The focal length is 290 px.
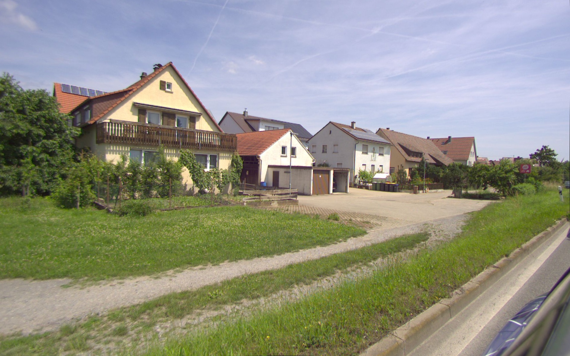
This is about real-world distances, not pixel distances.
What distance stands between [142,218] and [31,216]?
12.5ft

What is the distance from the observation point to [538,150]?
58634 mm

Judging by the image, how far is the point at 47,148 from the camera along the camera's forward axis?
1735cm

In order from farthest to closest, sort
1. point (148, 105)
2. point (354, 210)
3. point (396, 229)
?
point (148, 105)
point (354, 210)
point (396, 229)

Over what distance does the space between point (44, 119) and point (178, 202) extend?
10608 millimetres

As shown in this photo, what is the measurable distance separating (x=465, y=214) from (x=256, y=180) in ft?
62.6

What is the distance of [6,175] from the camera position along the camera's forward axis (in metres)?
15.6

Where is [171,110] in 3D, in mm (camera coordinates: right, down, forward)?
(-7987, -4483, 21449)

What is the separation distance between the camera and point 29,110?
1690cm

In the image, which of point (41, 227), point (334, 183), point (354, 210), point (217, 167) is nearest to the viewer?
point (41, 227)

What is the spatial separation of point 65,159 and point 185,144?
6.88 meters

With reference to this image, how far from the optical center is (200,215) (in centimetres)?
1093

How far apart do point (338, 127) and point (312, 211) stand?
30.8 metres

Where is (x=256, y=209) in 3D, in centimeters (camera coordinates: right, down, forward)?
(-111, 151, 1312)

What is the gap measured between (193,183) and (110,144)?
537 centimetres

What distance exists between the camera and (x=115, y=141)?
17488mm

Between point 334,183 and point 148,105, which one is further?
point 334,183

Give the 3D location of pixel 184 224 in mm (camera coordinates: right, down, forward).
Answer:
(-2937, 1465, 8927)

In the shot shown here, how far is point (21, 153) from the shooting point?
1724 cm

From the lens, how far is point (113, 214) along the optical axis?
10856 millimetres

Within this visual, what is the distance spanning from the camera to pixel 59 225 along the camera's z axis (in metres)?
8.79

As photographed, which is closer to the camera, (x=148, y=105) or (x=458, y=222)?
(x=458, y=222)

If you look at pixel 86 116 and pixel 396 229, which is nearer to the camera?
pixel 396 229
